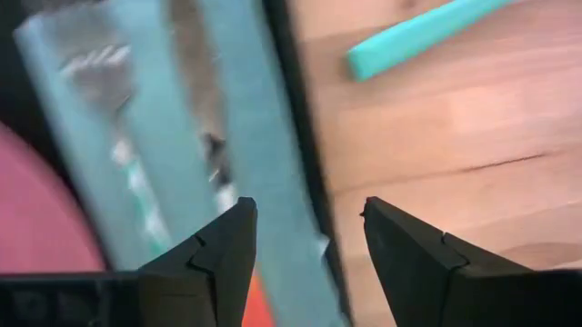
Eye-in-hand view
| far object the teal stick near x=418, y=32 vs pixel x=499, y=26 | Pixel x=499, y=26. |
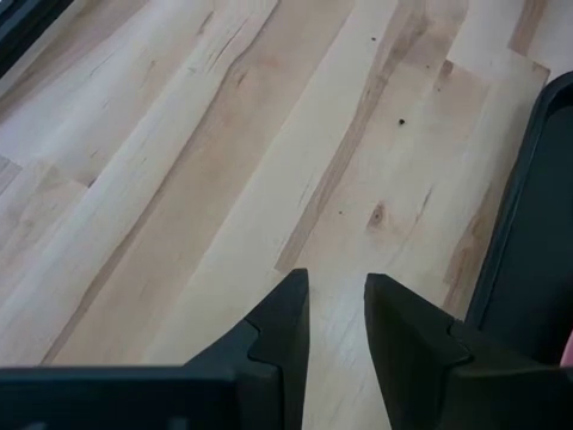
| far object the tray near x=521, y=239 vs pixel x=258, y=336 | The tray near x=521, y=239. |
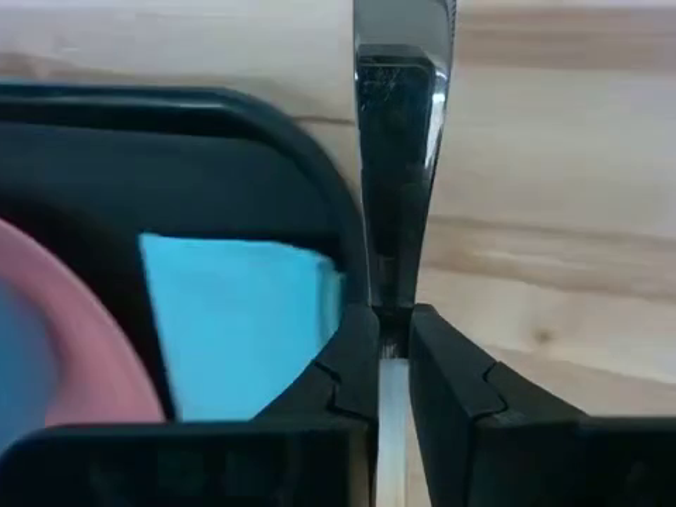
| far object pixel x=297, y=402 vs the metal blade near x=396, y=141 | The metal blade near x=396, y=141. |
